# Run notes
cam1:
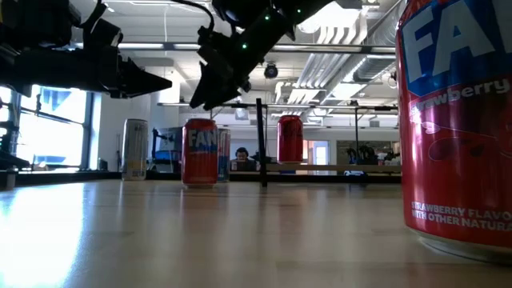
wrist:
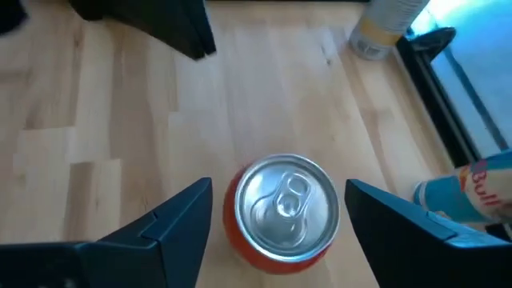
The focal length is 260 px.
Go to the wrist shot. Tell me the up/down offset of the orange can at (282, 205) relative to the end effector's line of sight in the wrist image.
Down by 1.8 centimeters
